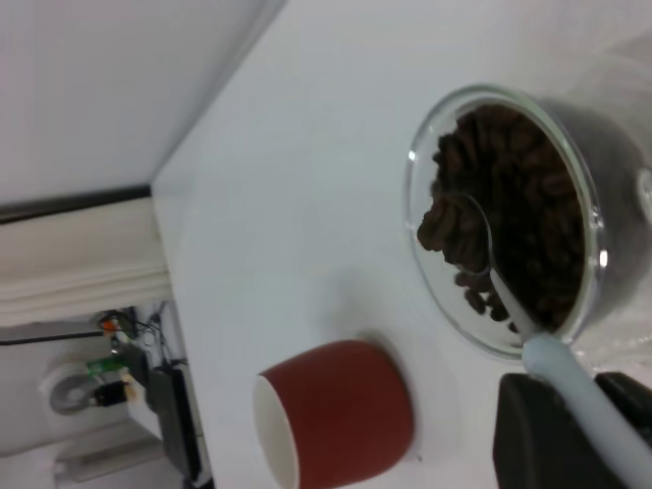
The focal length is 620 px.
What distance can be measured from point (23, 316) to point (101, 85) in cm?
50.3

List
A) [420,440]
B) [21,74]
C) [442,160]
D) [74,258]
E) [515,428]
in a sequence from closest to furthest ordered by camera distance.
[515,428] → [442,160] → [420,440] → [21,74] → [74,258]

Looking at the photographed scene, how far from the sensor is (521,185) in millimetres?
194

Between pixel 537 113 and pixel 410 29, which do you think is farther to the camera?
pixel 410 29

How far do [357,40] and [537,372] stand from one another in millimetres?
305

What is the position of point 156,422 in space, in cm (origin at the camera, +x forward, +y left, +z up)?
(198.0, 52.0, -54.6)

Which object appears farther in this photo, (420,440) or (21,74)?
(21,74)

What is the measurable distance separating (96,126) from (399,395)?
0.47 m

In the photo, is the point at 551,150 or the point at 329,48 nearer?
the point at 551,150

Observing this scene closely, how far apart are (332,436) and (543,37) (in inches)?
9.80

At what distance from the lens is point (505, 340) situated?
0.21 meters

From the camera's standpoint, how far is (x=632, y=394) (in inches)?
4.43

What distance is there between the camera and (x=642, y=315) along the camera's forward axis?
0.25m

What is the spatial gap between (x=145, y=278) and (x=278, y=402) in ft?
2.20

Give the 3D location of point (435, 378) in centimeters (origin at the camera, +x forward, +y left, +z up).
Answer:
(38.3, -7.1, -7.9)

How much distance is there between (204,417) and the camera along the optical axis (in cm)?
98.9

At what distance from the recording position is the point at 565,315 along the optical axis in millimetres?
186

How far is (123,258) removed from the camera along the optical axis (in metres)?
0.98

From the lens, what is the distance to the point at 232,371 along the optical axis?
0.79 meters

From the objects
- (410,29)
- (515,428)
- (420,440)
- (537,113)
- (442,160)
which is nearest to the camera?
(515,428)

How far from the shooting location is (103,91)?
59.8 cm

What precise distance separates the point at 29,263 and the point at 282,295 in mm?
535

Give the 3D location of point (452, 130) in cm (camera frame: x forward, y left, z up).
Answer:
(21.6, -4.6, 4.2)
